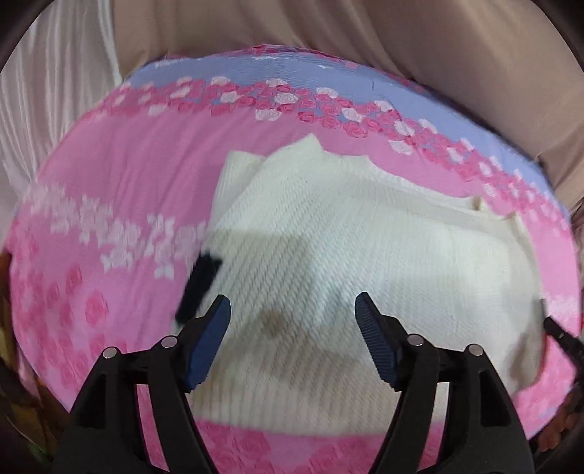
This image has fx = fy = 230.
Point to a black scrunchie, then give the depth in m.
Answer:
I don't see a black scrunchie.
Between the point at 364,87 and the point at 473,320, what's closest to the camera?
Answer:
Looks like the point at 473,320.
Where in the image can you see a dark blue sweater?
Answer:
I'd need a view that shows the dark blue sweater, and this one doesn't.
